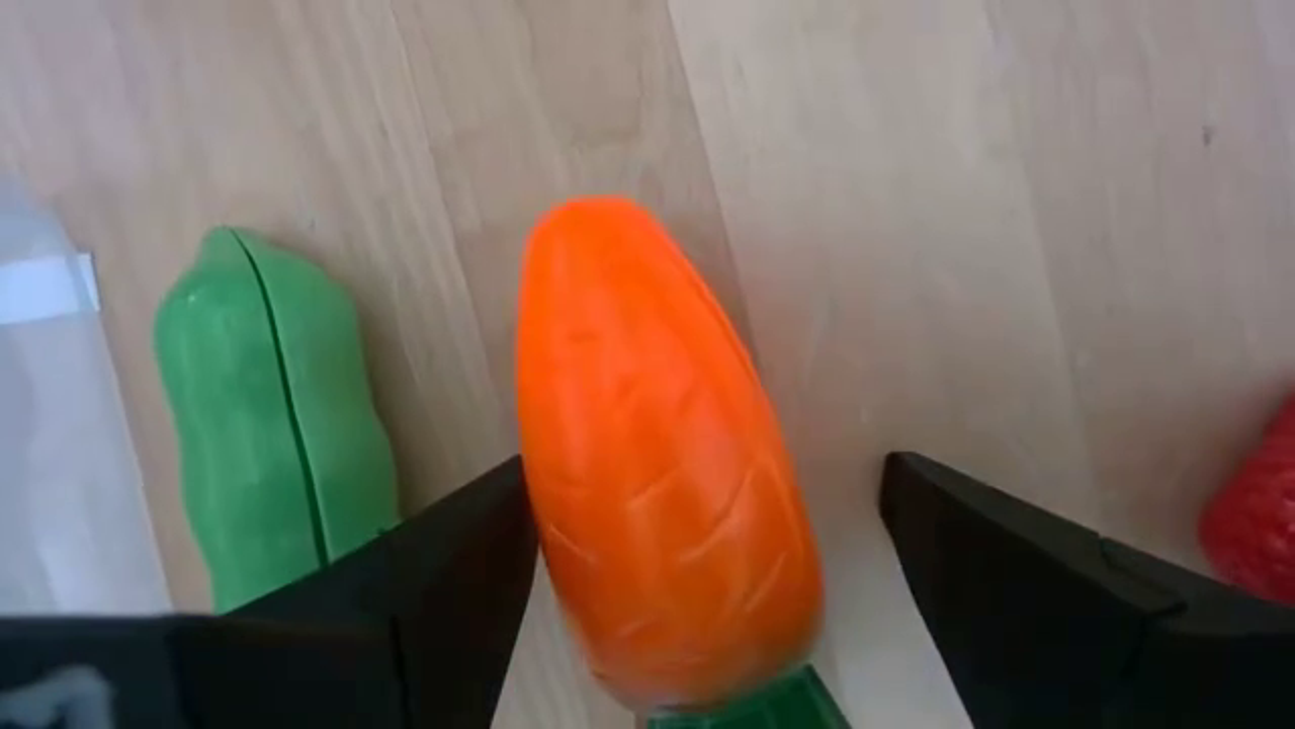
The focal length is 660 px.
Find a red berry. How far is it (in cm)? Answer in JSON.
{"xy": [1255, 509], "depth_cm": 8.9}
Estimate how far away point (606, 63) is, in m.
0.10
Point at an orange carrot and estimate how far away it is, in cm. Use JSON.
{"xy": [658, 466], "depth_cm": 7.9}
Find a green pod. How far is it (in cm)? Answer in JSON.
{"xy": [274, 414], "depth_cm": 9.6}
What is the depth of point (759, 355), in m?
0.10
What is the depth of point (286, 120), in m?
0.11
